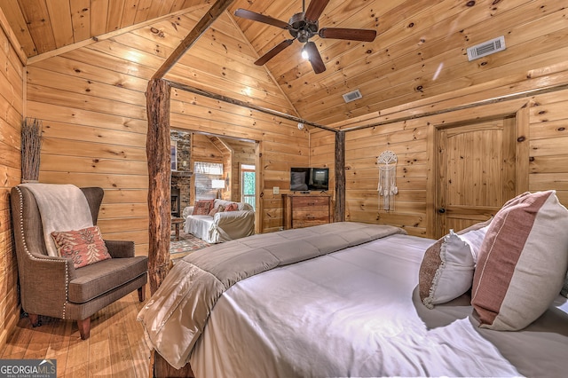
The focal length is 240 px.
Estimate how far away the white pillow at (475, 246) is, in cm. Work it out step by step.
Opposite edges: (458, 235), (475, 263)
Physical size ≈ 15.2 cm
Size in pixels = sqrt((475 - 458)^2 + (263 - 235)^2) = 33 px
Distance from the camera = focal length * physical size / size in pixels = 240 * 15.2 / 33 = 110.5 cm
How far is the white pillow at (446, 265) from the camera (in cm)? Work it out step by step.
Opposite edges: (447, 233), (447, 302)
Physical size ≈ 27.0 cm
Size in pixels = 302 - 233 = 69 px
Distance from the camera = focal length * physical size / size in pixels = 240 * 27.0 / 69 = 93.9 cm
